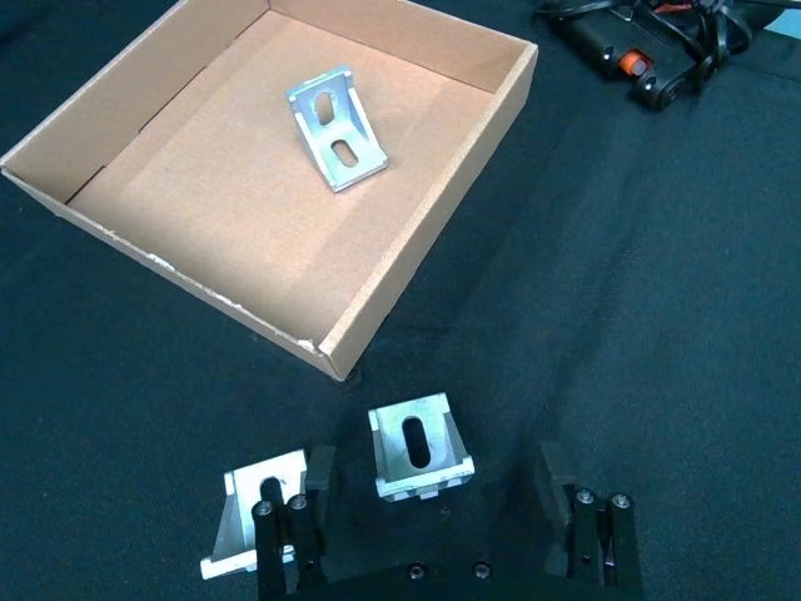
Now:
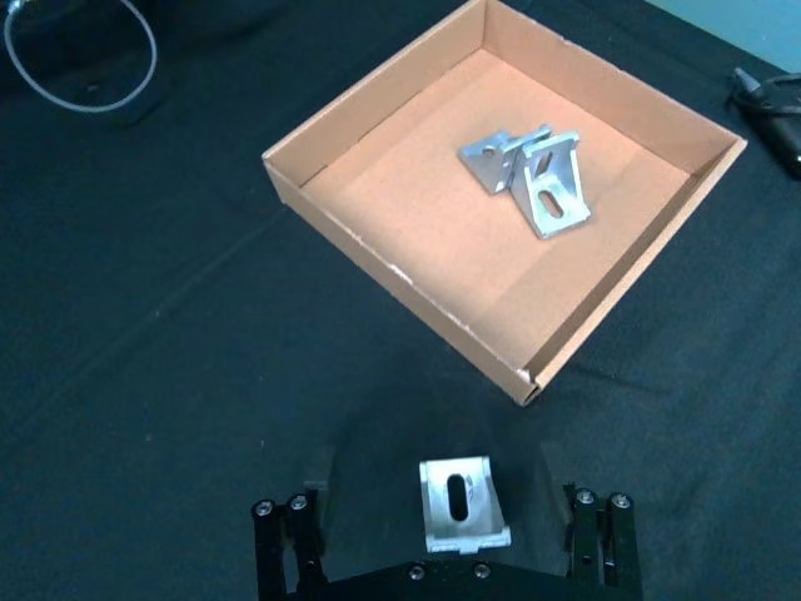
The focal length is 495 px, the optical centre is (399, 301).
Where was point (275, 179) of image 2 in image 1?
[30, 192]
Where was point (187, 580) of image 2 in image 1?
out of view
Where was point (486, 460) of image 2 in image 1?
[299, 452]
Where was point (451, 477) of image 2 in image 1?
[263, 481]
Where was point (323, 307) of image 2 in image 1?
[110, 321]
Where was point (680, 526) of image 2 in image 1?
[529, 476]
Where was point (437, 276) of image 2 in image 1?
[234, 259]
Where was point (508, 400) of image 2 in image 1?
[327, 378]
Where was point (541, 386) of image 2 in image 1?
[328, 353]
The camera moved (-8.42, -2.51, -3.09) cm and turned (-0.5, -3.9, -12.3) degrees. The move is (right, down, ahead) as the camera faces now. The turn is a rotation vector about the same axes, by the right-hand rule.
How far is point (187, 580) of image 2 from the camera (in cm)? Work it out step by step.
Match in image 1: out of view, so can't triangulate
Estimated depth ≈ 23.2 cm
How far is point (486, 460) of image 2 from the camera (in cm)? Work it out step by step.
Match in image 1: (299, 452)
Lens distortion: small
Corrected for the turn = (299, 452) rotated by (0.5, 3.9, 12.3) degrees = (305, 425)
Disparity in x = 305 - 486 = -181 px
Pixels from centre = 305 - 399 = -94 px
Depth = (focal length × move right - pixels from centre × move ahead) / disparity = (495 × (-8.42) - (-94) × (-3.09)) / (-181) = (-4167.9 - 290.46) / (-181) = -4458.36 / (-181) = 24.6 cm
